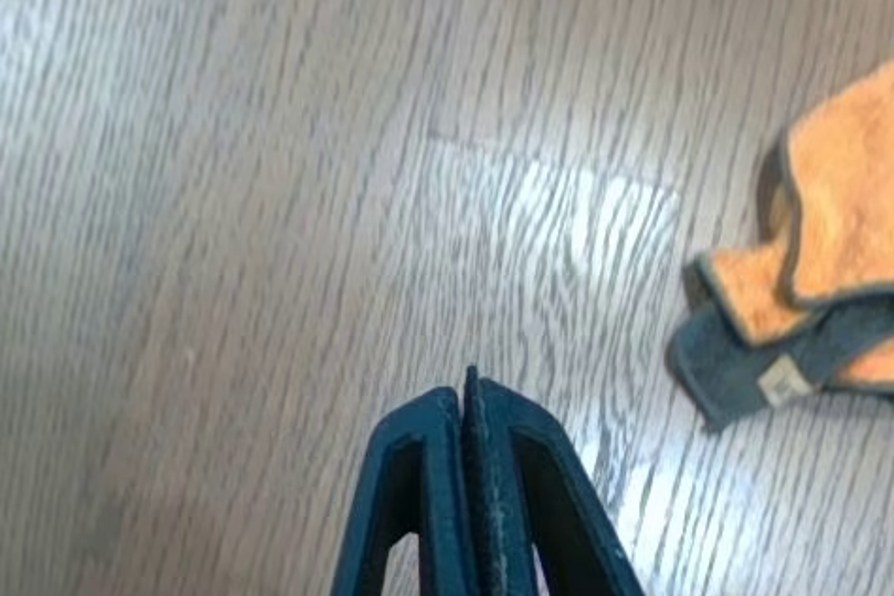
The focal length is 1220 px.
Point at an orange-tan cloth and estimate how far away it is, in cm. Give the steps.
Pixel: (860, 176)
Edges: (823, 102), (835, 387)
Span in the image = √((835 − 823)² + (387 − 102)²) = 285 px
Actual span ≈ 13.7 cm
Depth = focal length × actual span ÷ span in the image = 1220 × 13.7 ÷ 285 = 58.6 cm
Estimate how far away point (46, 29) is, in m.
0.601
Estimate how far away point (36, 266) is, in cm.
59.7
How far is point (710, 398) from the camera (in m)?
0.581
